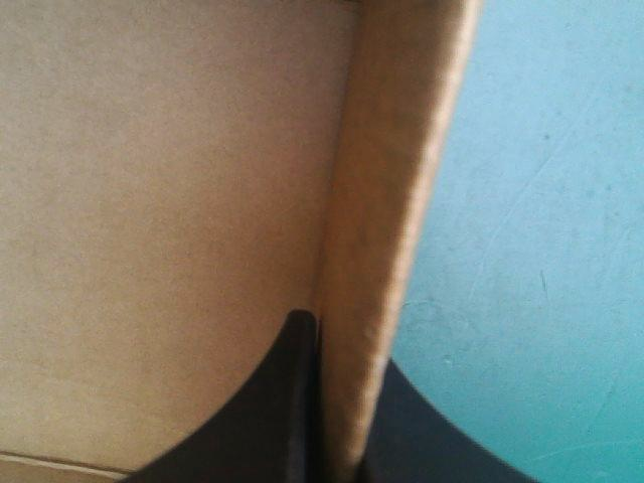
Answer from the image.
Measured from the camera, the surface at <73, 228> is 177 millimetres away.
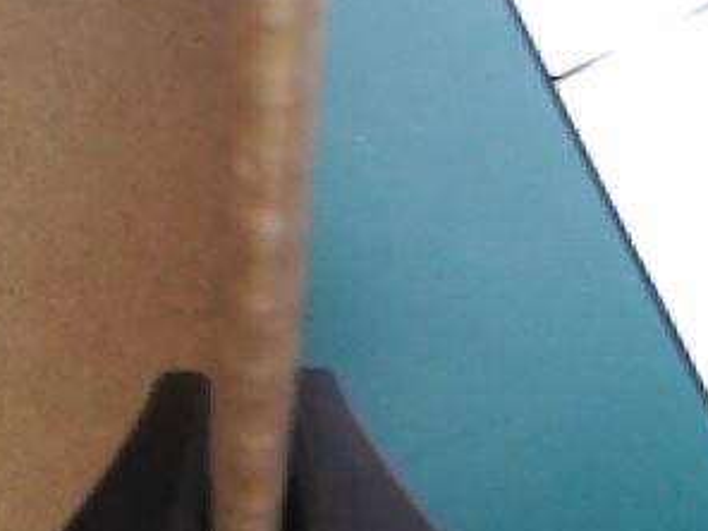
Measured from the camera, the surface at <527, 182> is 298 millimetres away.
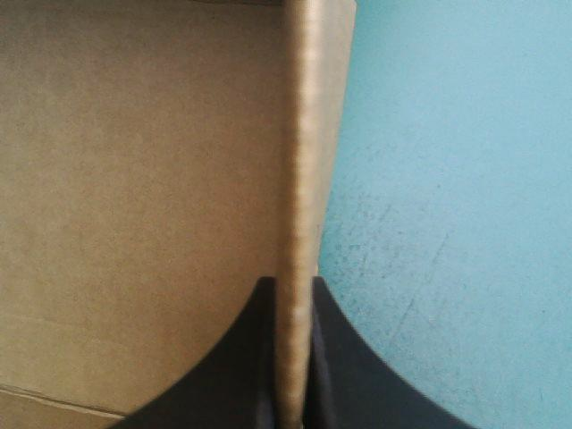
Measured from the camera, the surface at <483, 397> is 293 millimetres away.
